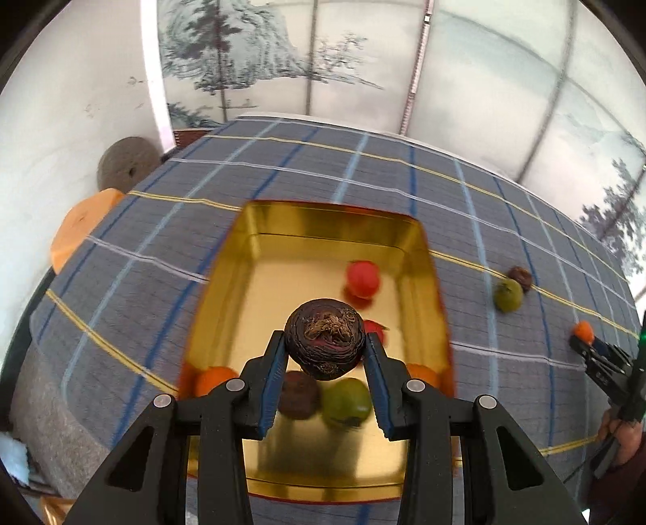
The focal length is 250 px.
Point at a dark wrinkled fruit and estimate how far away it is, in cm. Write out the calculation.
Position in the image: (324, 330)
Edges: (299, 307), (353, 367)
Apparent size = sqrt((353 - 299)^2 + (367 - 307)^2) = 81 px
Physical size: about 3.8 cm
Distance from the camera = focal length * physical size / apparent size = 250 * 3.8 / 81 = 11.7 cm
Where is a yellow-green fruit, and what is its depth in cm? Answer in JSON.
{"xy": [508, 296], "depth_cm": 21.4}
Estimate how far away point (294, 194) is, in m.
0.318
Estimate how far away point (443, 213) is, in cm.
32.3
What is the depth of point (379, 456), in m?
0.146
